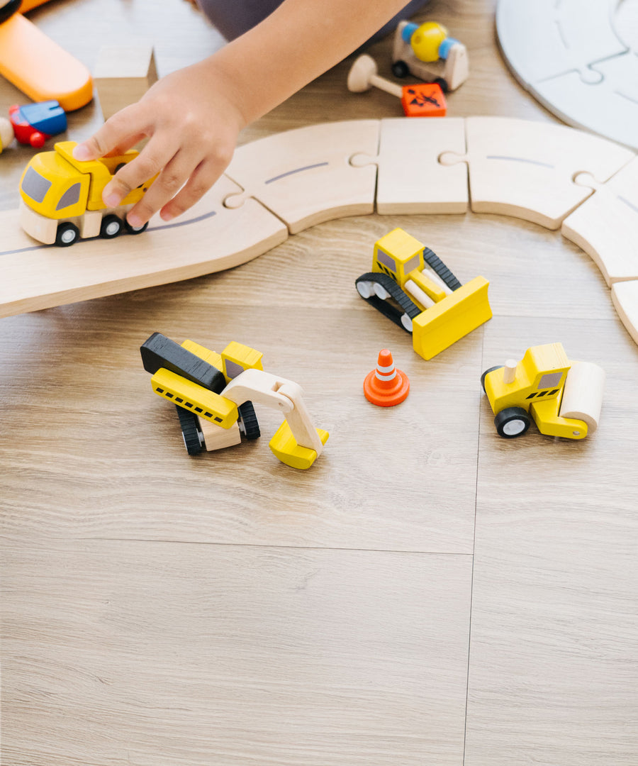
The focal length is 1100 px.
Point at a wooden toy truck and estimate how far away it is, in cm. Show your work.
Pixel: (74, 198)
Edges: (20, 194), (140, 199)
Apparent span = √((140 − 20)² + (199 − 194)²) = 120 px
Actual span ≈ 8.6 cm
Distance = focal length × actual span ÷ apparent span = 1100 × 8.6 ÷ 120 = 78.8 cm
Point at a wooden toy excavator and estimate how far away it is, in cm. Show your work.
Pixel: (229, 398)
Edges: (140, 351), (322, 447)
Apparent span = √((322 − 140)² + (447 − 351)²) = 206 px
Actual span ≈ 13.8 cm
Distance = focal length × actual span ÷ apparent span = 1100 × 13.8 ÷ 206 = 73.7 cm
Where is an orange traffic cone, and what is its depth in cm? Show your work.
Pixel: (386, 382)
Edges: (385, 348), (386, 406)
Apparent span = √((386 − 385)² + (406 − 348)²) = 58 px
Actual span ≈ 4.0 cm
Distance = focal length × actual span ÷ apparent span = 1100 × 4.0 ÷ 58 = 75.9 cm
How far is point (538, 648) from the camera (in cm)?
67.8
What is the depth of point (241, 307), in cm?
82.8
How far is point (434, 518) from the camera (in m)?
0.72
